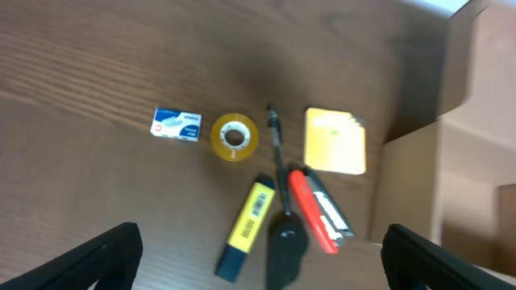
How far in the gripper's pointing direction does the black pen at (275, 126) lie beyond the fingertips?
(1) 469 millimetres
(2) 237 millimetres
2
How far in the gripper's pointing direction does the yellow highlighter at (255, 209) lie beyond the fingertips?
(1) 162 millimetres
(2) 102 millimetres
1
How far in the gripper's pointing direction does the yellow tape roll at (234, 148) lie beyond the fingertips?
(1) 1651 millimetres
(2) 201 millimetres
(3) 819 millimetres
(4) 406 millimetres
2
